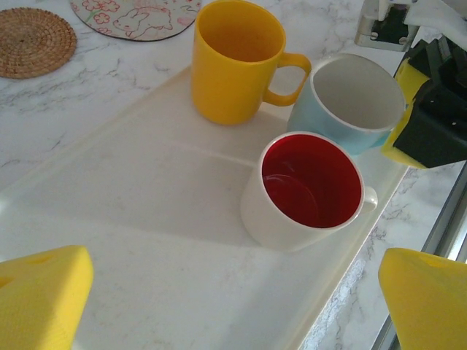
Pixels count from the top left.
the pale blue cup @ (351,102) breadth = 82 mm
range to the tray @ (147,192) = 272 mm
